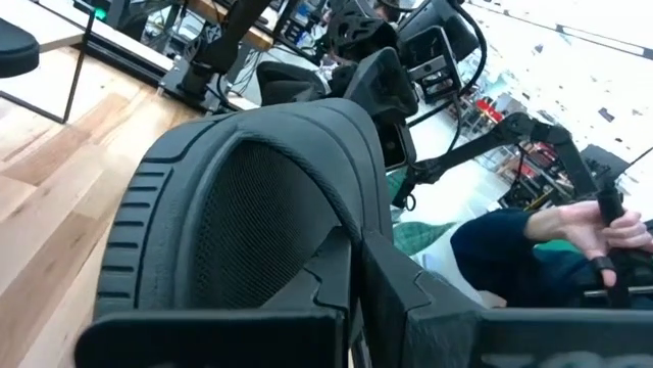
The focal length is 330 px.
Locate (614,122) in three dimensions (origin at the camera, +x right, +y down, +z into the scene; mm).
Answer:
(3236, -738, 3700)

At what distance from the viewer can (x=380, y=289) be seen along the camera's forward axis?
0.237 ft

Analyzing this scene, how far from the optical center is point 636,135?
357.4 centimetres

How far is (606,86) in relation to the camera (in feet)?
12.221

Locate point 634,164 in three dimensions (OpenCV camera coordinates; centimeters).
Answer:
(320.3, -24.5, 343.2)

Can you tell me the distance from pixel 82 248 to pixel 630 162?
4.692 meters

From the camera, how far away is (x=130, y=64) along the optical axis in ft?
2.278

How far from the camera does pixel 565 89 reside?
3950mm

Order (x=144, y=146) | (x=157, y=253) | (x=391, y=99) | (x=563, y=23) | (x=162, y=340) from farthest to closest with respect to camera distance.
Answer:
(x=563, y=23) > (x=144, y=146) > (x=391, y=99) > (x=157, y=253) > (x=162, y=340)

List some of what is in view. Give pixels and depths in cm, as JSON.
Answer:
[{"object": "black slide", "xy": [245, 204], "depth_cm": 12.2}]

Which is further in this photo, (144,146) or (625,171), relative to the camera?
(625,171)

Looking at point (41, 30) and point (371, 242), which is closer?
point (371, 242)

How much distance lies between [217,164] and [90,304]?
1.129 feet

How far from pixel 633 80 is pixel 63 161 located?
4.963 meters

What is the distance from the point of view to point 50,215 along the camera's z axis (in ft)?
1.255

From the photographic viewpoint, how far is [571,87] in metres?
3.908

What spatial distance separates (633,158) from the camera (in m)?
3.562

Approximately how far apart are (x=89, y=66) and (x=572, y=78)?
4799 millimetres
